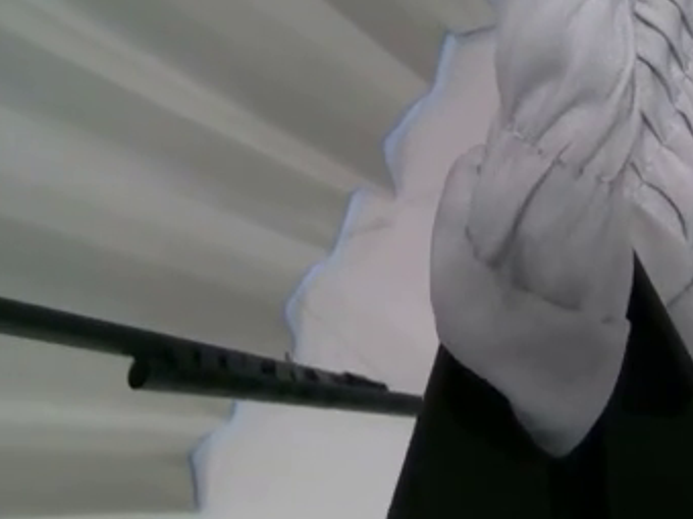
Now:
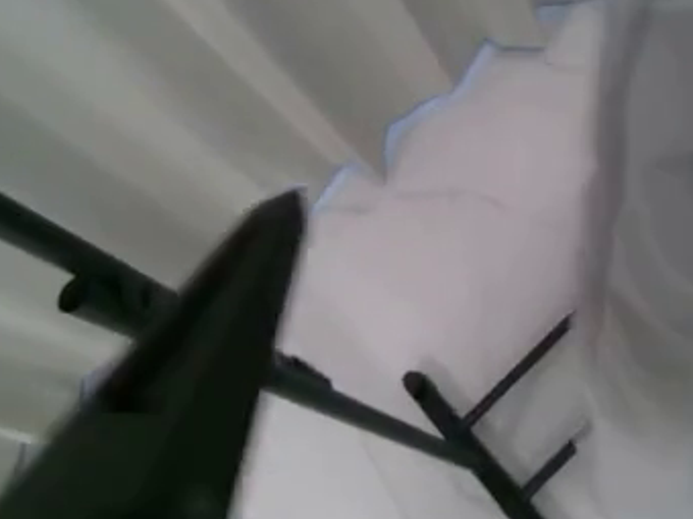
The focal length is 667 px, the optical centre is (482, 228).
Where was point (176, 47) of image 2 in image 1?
[170, 135]
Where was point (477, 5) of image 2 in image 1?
[427, 3]
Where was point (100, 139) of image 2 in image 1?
[133, 236]
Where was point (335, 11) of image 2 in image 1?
[299, 54]
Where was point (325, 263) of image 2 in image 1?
[365, 284]
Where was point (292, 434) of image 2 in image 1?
[383, 445]
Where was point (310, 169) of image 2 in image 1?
[329, 205]
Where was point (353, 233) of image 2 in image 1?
[382, 248]
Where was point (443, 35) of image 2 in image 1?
[405, 42]
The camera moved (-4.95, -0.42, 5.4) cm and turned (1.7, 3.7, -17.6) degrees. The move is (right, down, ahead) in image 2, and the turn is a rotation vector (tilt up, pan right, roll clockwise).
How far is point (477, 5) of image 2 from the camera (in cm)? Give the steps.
Same point in image 1: (427, 3)
Lens distortion: small
Corrected for the turn = (427, 3) rotated by (-1.7, -3.7, 17.6) degrees = (452, 11)
Disparity in x = 452 - 477 = -25 px
Pixels from centre = 452 - 482 = -30 px
Depth = (focal length * move right - pixels from centre * move ahead) / disparity = (667 * (-4.95) - (-30) * 5.4) / (-25) = (-3301.65 - (-162)) / (-25) = -3139.65 / (-25) = 125.6 cm
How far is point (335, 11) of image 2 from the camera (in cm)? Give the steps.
Same point in image 1: (299, 54)
Lens distortion: small
Corrected for the turn = (299, 54) rotated by (-1.7, -3.7, 17.6) degrees = (314, 18)
Disparity in x = 314 - 335 = -21 px
Pixels from centre = 314 - 482 = -168 px
Depth = (focal length * move right - pixels from centre * move ahead) / disparity = (667 * (-4.95) - (-168) * 5.4) / (-21) = (-3301.65 - (-907.2)) / (-21) = -2394.45 / (-21) = 114.0 cm
